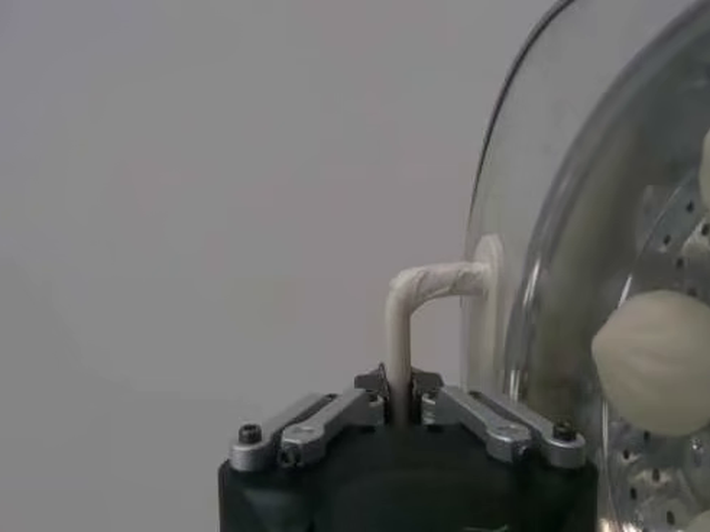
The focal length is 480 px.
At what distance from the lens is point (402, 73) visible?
56.2cm

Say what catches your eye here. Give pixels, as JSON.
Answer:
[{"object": "handle", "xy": [412, 298]}, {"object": "cover", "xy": [518, 246]}]

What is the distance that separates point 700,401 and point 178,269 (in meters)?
0.493

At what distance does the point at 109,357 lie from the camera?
1.772ft

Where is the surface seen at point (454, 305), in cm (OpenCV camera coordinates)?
(11.9, 4.7, 56.5)

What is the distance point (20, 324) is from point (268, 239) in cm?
29.1

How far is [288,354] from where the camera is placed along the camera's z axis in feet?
1.799

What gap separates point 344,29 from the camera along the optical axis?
56.1cm

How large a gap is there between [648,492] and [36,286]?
0.606 meters

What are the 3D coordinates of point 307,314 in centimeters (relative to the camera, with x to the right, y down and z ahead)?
(-5.5, 5.6, 55.1)

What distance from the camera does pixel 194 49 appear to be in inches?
21.81

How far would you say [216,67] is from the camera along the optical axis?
1.820 ft

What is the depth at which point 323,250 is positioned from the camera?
55.4cm

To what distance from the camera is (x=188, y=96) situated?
0.552 meters

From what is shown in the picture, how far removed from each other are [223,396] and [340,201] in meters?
0.260
